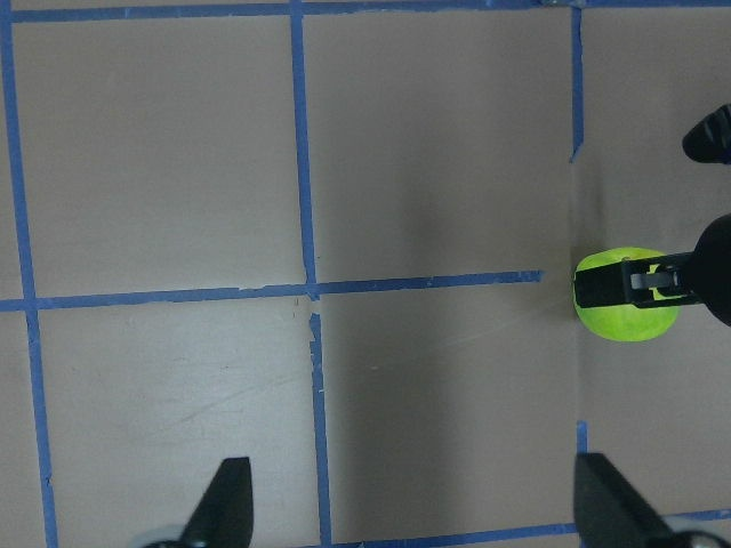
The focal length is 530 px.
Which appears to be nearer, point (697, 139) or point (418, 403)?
point (697, 139)

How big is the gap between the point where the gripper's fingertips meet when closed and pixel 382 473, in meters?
0.339

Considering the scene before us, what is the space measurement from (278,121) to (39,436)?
1.118 feet

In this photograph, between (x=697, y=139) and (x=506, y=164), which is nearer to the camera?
(x=697, y=139)

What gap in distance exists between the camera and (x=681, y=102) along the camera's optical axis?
0.471 m

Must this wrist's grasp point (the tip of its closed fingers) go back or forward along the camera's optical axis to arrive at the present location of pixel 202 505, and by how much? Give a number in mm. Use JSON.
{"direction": "back", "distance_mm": 40}

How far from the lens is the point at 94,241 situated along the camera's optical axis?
447 millimetres

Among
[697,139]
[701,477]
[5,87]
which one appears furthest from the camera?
[701,477]

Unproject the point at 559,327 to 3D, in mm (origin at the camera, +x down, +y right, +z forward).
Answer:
(46, 172, 478)

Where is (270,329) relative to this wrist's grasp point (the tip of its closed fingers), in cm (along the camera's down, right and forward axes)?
(-1.1, -9.8, 30.2)

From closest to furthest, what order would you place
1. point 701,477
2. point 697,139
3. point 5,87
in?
point 697,139, point 5,87, point 701,477

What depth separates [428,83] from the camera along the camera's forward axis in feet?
1.496

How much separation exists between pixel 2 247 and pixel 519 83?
1.513ft

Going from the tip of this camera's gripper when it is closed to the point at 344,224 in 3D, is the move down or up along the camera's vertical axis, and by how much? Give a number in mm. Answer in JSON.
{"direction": "up", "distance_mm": 103}

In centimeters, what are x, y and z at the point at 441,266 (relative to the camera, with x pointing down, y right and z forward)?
(-0.8, 6.4, 46.8)

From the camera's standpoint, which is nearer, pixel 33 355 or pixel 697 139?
pixel 697 139

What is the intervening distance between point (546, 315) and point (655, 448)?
16.5 centimetres

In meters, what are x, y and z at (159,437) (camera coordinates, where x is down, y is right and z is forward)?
(0.141, -0.183, 0.462)

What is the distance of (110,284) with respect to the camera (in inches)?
17.74

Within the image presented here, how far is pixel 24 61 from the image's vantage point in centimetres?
43.3

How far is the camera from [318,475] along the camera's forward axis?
1.554 feet

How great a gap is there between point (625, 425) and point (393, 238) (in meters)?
0.276

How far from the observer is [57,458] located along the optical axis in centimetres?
45.8

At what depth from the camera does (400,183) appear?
460 millimetres

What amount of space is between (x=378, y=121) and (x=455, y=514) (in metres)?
0.359

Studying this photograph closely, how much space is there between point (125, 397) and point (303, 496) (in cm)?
17.8

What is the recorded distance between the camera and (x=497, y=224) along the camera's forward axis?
0.468 metres
